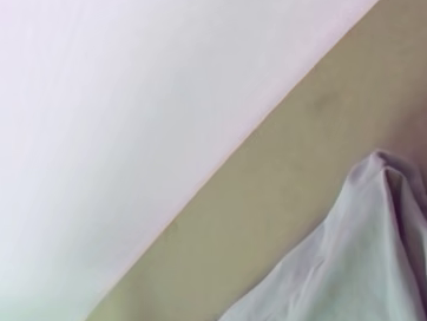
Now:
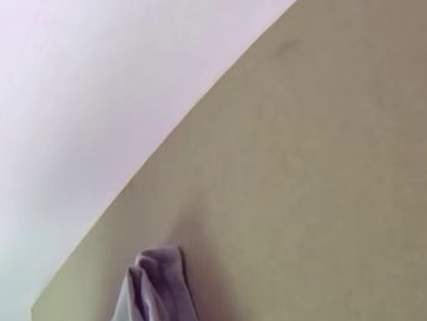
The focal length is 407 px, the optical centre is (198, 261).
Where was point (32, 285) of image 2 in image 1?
[74, 310]
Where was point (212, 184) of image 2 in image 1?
[250, 236]
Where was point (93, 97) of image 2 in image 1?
[124, 148]
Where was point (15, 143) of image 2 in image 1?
[50, 193]
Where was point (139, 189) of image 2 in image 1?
[177, 230]
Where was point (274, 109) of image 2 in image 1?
[307, 165]
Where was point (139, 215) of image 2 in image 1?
[179, 256]
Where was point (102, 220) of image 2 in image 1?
[141, 254]
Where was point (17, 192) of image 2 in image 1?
[55, 235]
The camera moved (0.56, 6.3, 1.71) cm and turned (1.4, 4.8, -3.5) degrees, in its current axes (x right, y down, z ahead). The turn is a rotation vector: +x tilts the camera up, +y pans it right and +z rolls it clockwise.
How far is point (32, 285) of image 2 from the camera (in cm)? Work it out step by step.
In image 1: (74, 310)
Lens distortion: too large to triangulate
Depth ~ 88.1 cm
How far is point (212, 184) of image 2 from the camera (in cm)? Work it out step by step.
In image 1: (250, 236)
Lens distortion: small
With the camera's turn undone = (250, 236) rotated by (-1.4, -4.8, 3.5) degrees = (217, 248)
Disparity in y = 248 - 184 = 64 px
Pixels from centre = 248 - 261 = -13 px
Depth = (focal length * move down - pixels from centre * move ahead) / disparity = (407 * 6.3 - (-13) * 1.71) / 64 = (2564.1 - (-22.23)) / 64 = 2586.33 / 64 = 40.4 cm
